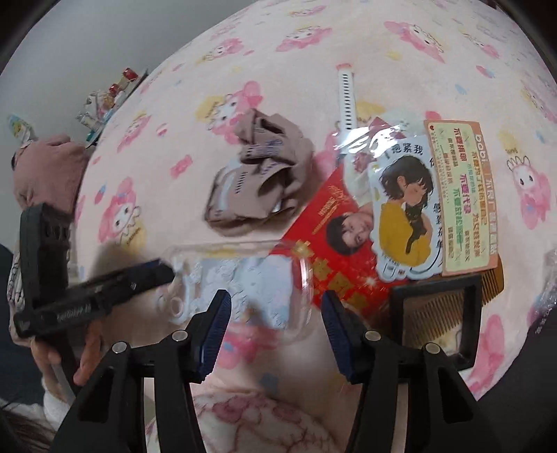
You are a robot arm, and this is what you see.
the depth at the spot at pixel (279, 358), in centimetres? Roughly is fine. approx. 15 centimetres
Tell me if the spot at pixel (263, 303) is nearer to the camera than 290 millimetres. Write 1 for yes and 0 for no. 1
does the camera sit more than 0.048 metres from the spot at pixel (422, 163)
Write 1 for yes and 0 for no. 1
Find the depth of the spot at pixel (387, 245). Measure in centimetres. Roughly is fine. approx. 13 centimetres
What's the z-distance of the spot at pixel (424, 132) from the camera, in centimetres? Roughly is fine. approx. 11 centimetres
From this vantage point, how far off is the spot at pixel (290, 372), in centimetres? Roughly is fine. approx. 14 centimetres
